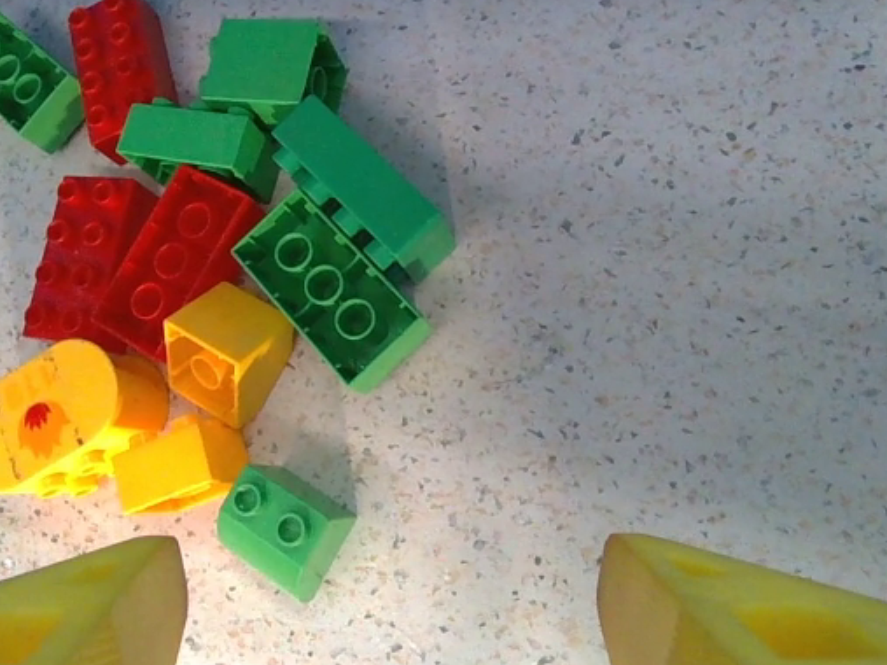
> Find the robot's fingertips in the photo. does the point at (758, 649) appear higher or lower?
Lower
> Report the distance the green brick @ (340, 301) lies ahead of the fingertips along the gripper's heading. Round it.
13 centimetres
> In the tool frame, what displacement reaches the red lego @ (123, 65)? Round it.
10 centimetres left, 4 centimetres up, 21 centimetres forward
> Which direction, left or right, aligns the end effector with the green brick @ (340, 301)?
Left
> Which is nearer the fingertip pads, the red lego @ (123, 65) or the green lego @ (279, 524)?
The green lego
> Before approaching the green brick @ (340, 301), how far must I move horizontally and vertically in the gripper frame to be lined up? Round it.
1 centimetre left and 2 centimetres down
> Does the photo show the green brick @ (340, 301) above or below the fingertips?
Above
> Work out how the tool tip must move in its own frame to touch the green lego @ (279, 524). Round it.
3 centimetres left, 7 centimetres down, 8 centimetres forward
